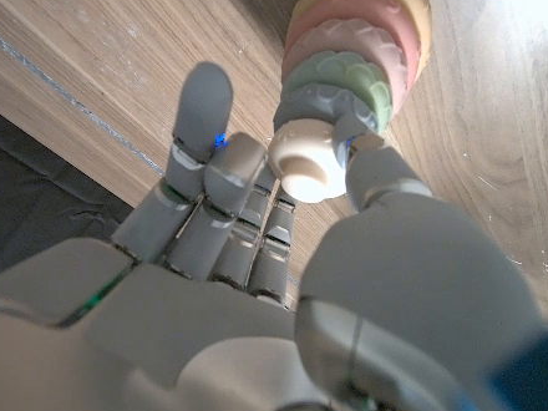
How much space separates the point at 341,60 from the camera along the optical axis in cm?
14.2

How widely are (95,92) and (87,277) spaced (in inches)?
14.62

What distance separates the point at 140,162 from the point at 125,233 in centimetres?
42.1

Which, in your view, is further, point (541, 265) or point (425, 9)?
point (541, 265)

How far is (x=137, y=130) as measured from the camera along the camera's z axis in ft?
1.249

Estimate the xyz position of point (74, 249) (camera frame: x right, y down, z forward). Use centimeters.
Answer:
(-5.1, 1.0, 6.6)

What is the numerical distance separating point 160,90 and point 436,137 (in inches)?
10.81

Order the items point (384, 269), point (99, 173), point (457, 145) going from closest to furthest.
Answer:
point (384, 269) < point (457, 145) < point (99, 173)

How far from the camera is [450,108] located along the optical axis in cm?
22.2

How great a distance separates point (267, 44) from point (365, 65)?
0.110m

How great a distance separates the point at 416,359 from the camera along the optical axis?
4.5cm

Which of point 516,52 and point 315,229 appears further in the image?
point 315,229

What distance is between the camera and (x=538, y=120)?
210 mm

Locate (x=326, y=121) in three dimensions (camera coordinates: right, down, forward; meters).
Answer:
(0.024, -0.036, 0.135)

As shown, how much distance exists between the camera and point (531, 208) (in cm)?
27.3

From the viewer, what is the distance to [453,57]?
19.4cm

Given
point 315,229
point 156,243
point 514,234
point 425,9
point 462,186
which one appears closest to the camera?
point 156,243

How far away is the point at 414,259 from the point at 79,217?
2.242ft

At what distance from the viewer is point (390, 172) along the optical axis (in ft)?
0.263

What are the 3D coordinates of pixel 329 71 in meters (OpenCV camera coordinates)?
(0.026, -0.060, 0.141)

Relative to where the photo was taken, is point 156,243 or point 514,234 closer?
point 156,243

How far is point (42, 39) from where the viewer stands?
0.974 feet

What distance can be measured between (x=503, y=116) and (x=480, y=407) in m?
0.233
